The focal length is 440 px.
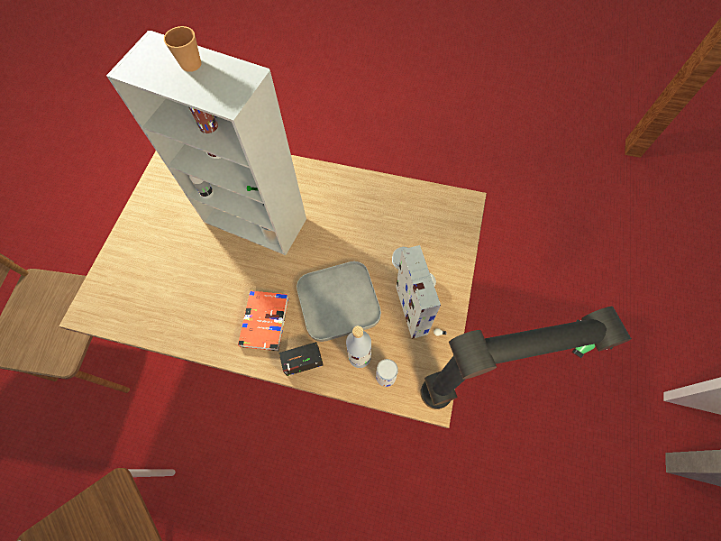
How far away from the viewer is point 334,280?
5.247 feet

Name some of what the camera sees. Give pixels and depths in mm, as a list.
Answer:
- bottle (359, 347): 1277 mm
- tray (338, 300): 1567 mm
- box (416, 292): 1254 mm
- cup (187, 52): 1023 mm

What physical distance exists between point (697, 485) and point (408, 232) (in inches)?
69.05

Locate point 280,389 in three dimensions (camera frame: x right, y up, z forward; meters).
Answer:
(-0.395, -0.591, 2.171)

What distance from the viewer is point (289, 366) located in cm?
140.3

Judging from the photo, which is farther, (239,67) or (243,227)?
(243,227)

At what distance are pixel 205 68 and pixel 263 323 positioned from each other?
80.2 cm

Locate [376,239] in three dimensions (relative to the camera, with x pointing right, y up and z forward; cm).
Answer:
(6.0, 11.8, 167.1)

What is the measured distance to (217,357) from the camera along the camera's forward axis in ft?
4.895

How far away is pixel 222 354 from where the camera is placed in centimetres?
149.6

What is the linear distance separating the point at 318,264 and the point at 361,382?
1.513 ft

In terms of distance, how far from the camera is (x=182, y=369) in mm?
2221

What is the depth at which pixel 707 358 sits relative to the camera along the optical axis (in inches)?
86.69

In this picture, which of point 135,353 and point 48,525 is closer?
point 48,525

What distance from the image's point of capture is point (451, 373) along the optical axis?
106.2cm

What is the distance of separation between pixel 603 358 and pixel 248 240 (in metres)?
1.825

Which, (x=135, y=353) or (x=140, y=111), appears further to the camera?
(x=135, y=353)

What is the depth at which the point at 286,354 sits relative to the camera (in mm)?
1419
